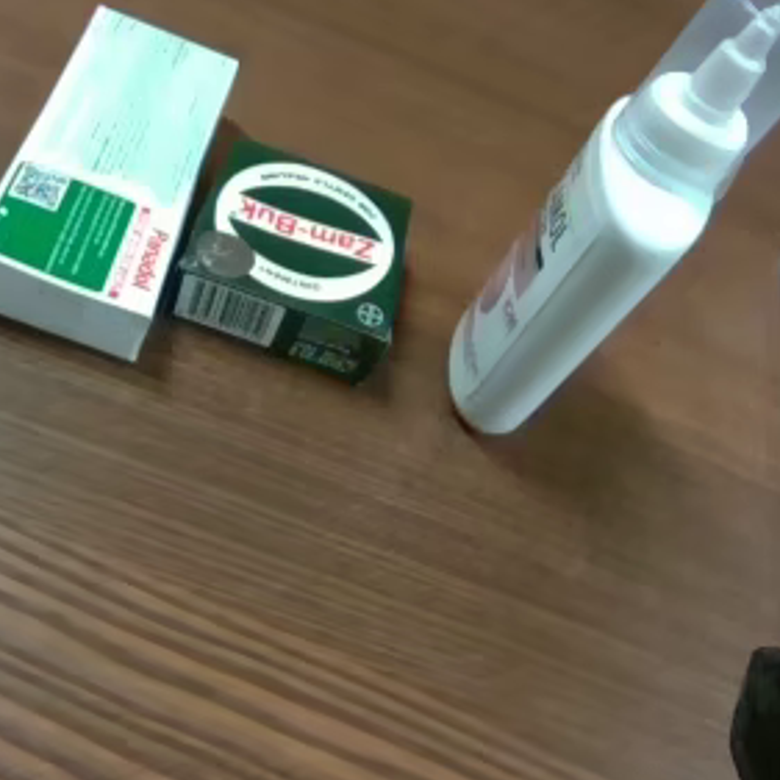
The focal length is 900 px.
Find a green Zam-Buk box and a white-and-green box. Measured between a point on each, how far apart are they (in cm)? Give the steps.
Green Zam-Buk box: pixel (295, 245), depth ≈ 26.8 cm
White-and-green box: pixel (73, 237), depth ≈ 24.2 cm
Gap across the image ≈ 5.9 cm
Depth gap = 26.8 − 24.2 = 2.6 cm
Total distance = √(gap across the image² + depth gap²) = √(5.9² + 2.6²) = 6.4 cm
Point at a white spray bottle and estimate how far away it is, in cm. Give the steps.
Position in the image: (617, 226)
Edges: (575, 159), (687, 245)
Apparent size = √((687 − 575)² + (245 − 159)²) = 141 px
True size ≈ 3.5 cm
Distance from the camera = focal length × true size / apparent size = 900 × 3.5 / 141 = 22.3 cm
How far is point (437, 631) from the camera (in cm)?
24.0
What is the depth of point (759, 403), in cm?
33.2
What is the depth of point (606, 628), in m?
0.257
